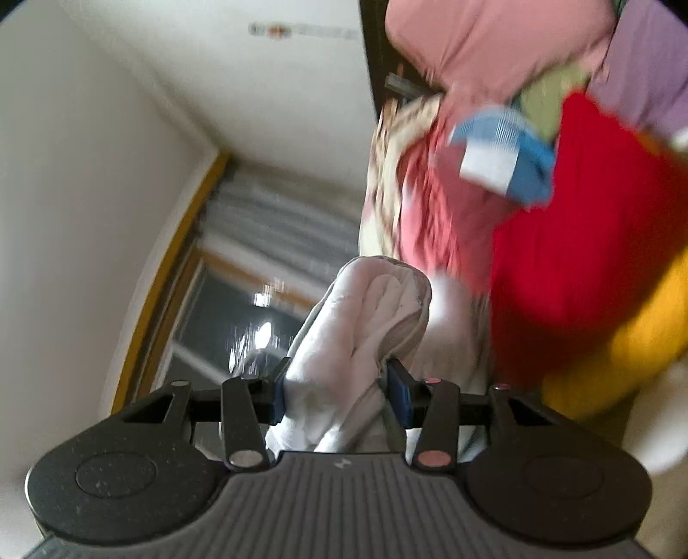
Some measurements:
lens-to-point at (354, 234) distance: 190 centimeters
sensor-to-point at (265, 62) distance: 99 centimeters
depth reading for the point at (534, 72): 28 centimeters
